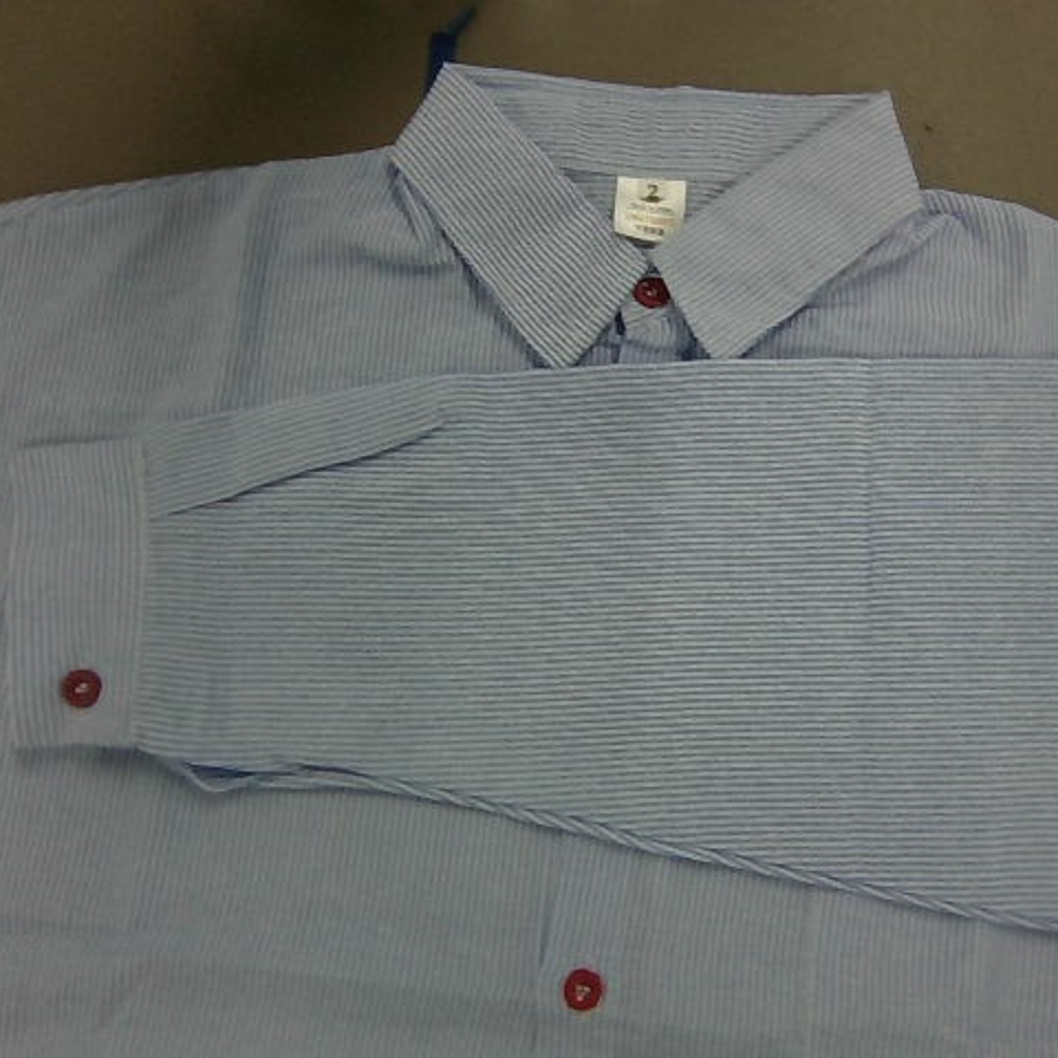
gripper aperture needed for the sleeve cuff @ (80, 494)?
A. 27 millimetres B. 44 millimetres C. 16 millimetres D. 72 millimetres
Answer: B.
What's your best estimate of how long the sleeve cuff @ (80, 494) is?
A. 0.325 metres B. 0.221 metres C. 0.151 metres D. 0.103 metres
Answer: D.
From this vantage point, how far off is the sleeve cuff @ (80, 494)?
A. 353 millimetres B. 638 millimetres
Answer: A.
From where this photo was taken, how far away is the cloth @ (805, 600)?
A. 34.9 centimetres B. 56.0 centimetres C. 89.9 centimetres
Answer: A.
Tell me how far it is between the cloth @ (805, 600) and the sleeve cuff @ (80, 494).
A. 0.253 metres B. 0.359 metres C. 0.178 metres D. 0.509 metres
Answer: A.
